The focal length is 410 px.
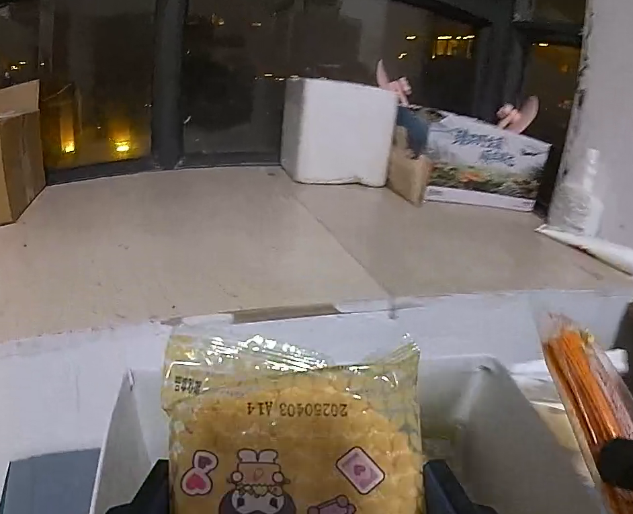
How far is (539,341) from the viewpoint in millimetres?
466

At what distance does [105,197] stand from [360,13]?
2.020 feet

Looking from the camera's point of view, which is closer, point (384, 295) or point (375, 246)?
point (384, 295)

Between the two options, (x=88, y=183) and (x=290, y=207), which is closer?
(x=290, y=207)

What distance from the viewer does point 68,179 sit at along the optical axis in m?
0.68

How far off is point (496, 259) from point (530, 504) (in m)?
0.32

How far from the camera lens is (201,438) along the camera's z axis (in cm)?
9.8

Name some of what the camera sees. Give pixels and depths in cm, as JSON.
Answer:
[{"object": "yellow snack packet", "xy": [290, 469], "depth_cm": 9.6}, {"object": "white foam box", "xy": [337, 127], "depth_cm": 66.1}, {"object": "white bin", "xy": [499, 422], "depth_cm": 28.8}, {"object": "orange package", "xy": [593, 392], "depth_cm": 13.5}, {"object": "white ledge", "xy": [175, 242], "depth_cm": 43.1}]

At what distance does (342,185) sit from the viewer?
2.335ft

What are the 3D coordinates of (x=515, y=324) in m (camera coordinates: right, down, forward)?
(0.230, 0.068, 0.434)

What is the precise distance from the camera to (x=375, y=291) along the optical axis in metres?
0.37

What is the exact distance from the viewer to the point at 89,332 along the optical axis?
0.27 metres

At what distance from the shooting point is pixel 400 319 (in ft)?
1.21

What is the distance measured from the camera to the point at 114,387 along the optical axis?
0.29 metres

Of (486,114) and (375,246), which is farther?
(486,114)

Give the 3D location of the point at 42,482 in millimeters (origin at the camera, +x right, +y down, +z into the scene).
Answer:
(-245, 183, 264)

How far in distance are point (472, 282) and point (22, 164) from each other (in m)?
0.66

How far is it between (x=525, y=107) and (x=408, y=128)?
285mm
